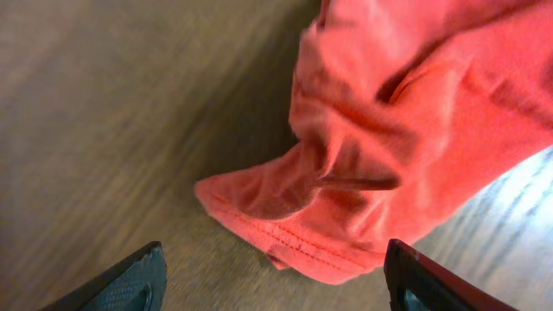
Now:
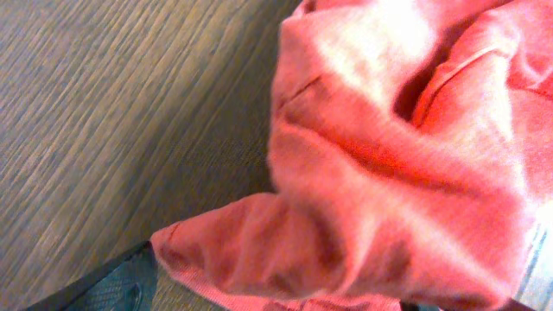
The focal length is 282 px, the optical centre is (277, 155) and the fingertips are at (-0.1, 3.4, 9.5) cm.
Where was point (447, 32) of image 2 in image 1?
[425, 47]
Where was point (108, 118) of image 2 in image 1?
[167, 97]
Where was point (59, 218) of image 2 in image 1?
[127, 167]
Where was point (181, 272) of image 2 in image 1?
[216, 210]
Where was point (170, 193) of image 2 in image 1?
[210, 154]
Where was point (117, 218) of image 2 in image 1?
[170, 169]
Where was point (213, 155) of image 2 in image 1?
[243, 129]
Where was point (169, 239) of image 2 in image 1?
[210, 186]
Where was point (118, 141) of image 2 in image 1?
[174, 114]
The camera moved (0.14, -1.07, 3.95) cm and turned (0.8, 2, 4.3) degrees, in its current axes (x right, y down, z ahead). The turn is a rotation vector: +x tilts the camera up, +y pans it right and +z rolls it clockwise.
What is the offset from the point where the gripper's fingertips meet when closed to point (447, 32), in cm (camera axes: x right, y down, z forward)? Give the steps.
Same point in image 1: (425, 47)
Lens distortion: small
Corrected for the turn = (425, 47) rotated by (-0.8, -2, -4.3) degrees = (404, 43)
Shift in x = 404 - 447 = -43 px
Pixels from centre = 404 - 277 = 127 px
Depth = (focal length * move right - pixels from centre * move ahead) / shift = (282 * 0.14 - 127 * 3.95) / (-43) = (39.48 - 501.65) / (-43) = -462.17 / (-43) = 10.7 cm
Right of the camera = (x - centre x) * depth / focal length = (447 - 277) * 10.7 / 282 = 6.5 cm
Down from the camera = (y - centre y) * depth / focal length = (32 - 155) * 10.7 / 282 = -4.7 cm
Offset = (right, down, depth) - fingertips = (6.5, -4.7, 10.7) - (-0.1, 3.4, 9.5) = (6.6, -8.1, 1.2) cm
Would the fingertips close on that exact spot? no
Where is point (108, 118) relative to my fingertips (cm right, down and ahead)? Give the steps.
Same point in image 1: (167, 97)
Lens distortion: small
Corrected for the turn = (167, 97) rotated by (-0.8, -2, -4.3) degrees = (152, 109)
Shift in x = 152 - 108 = 44 px
Pixels from centre = 152 - 277 = -125 px
Depth = (focal length * move right - pixels from centre * move ahead) / shift = (282 * 0.14 - (-125) * 3.95) / 44 = (39.48 - (-493.75)) / 44 = 533.23 / 44 = 12.1 cm
Right of the camera = (x - centre x) * depth / focal length = (108 - 277) * 12.1 / 282 = -7.3 cm
Down from the camera = (y - centre y) * depth / focal length = (118 - 155) * 12.1 / 282 = -1.6 cm
Offset = (right, down, depth) - fingertips = (-7.3, -1.6, 12.1) - (-0.1, 3.4, 9.5) = (-7.2, -5.0, 2.6) cm
Would the fingertips close on that exact spot? no
